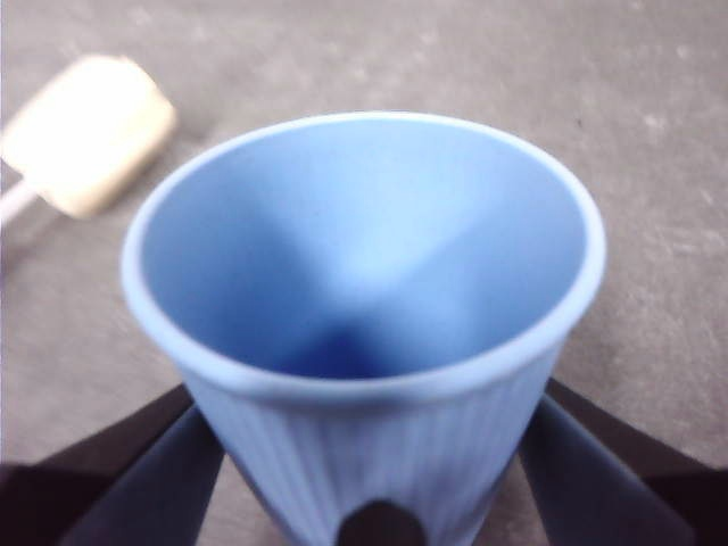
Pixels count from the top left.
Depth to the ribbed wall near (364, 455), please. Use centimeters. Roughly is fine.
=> Approx. 7 cm.
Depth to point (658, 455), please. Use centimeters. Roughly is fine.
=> Approx. 9 cm.
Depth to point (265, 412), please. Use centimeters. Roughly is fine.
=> Approx. 6 cm.
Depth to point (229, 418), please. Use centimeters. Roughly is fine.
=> Approx. 7 cm.
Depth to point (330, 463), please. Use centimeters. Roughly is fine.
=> Approx. 7 cm.
